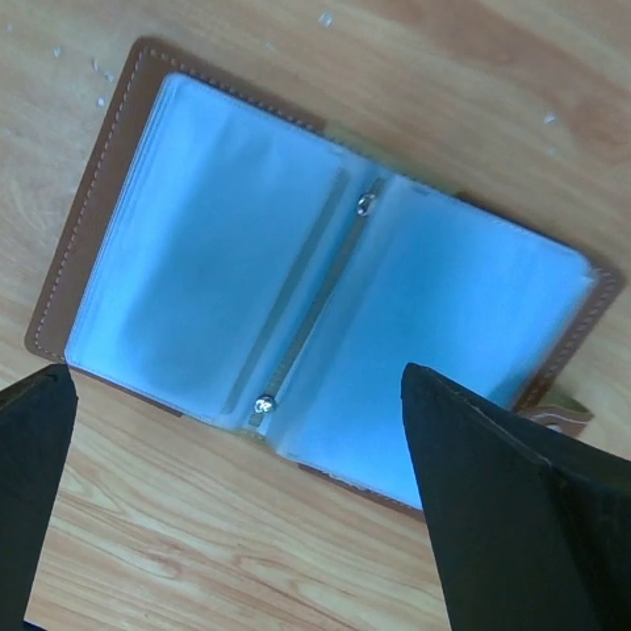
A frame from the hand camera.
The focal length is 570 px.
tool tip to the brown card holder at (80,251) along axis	4.7 cm
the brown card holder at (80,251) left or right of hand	left
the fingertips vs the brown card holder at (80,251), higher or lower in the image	lower
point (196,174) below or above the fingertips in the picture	above
